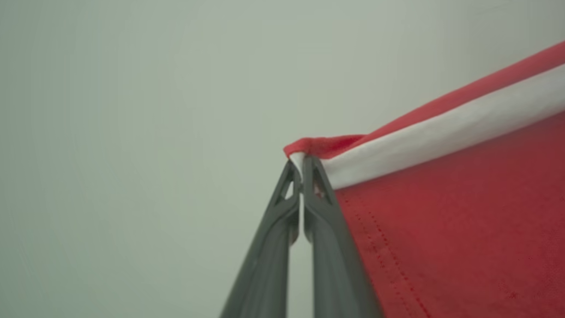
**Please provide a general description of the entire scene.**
A dark gray gripper with two tapering fingers extends up from the bottom of the view, with its tips at the corner of a piece of red fabric bearing a white band. The fabric extends toward the right side of the view. The background is a plain, pale greenish-gray surface.

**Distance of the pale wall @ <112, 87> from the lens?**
45.4 cm

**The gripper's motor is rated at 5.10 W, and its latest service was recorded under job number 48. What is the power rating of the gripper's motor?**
5.10 W

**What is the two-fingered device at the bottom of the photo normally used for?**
Grasping and holding objects

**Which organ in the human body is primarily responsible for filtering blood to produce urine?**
The kidney

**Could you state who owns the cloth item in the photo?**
The photo does not show that.

